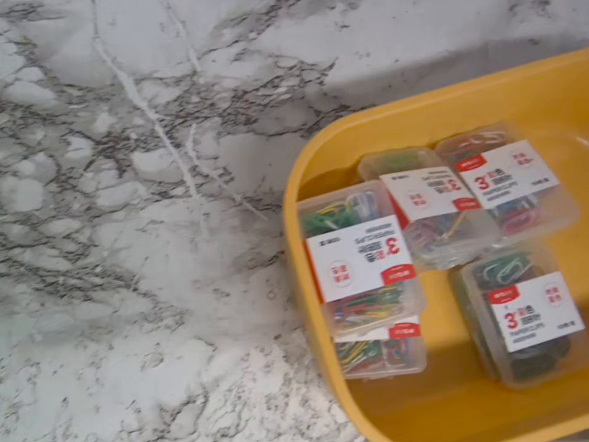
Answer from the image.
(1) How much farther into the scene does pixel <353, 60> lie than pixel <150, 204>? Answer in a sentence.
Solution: It's 5.7 centimetres farther away.
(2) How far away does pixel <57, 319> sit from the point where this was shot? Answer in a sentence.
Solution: Its depth is about 21.9 centimetres.
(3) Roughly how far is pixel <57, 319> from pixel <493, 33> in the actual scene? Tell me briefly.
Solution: About 34.0 centimetres, straight-line.
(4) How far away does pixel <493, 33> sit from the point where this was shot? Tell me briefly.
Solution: Around 33.6 centimetres.
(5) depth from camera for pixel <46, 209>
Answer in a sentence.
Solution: It's about 23.5 centimetres away.
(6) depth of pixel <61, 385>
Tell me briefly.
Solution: Roughly 21.0 centimetres.
